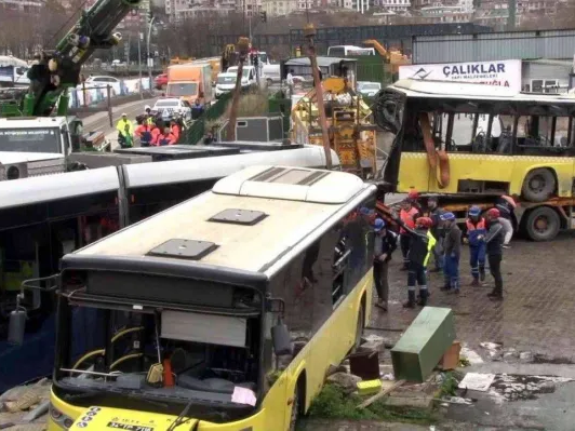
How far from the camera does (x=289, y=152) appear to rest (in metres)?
18.8

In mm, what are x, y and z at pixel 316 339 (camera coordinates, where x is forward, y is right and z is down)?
(10660, 306, 1329)

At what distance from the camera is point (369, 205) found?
548 inches

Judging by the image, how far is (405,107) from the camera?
73.6 ft

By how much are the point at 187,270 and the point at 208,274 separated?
0.18m

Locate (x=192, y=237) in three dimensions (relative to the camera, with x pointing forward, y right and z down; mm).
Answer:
(9433, -892, 204)

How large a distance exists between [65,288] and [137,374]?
3.12 ft

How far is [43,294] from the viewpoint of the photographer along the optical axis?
1238 cm

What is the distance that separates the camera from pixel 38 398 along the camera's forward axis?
11.6 meters

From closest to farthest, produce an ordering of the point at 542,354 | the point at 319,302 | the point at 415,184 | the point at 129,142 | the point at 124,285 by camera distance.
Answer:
the point at 124,285 → the point at 319,302 → the point at 542,354 → the point at 415,184 → the point at 129,142

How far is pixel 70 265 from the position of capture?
27.7 feet

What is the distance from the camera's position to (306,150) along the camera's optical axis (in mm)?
19606

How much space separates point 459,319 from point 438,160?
6588 mm

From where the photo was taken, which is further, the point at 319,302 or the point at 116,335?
the point at 319,302

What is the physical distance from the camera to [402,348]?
473 inches

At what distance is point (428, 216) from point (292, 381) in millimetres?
10002

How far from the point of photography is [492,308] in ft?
56.7

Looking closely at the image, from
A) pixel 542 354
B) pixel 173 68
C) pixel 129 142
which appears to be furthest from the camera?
pixel 173 68

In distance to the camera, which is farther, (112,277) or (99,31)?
(99,31)

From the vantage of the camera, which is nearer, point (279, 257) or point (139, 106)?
point (279, 257)

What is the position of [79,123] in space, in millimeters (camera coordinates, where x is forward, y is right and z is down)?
(29422, -6110, -2699)

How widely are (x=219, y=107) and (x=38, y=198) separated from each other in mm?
30030

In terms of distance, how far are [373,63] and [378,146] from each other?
77.0ft
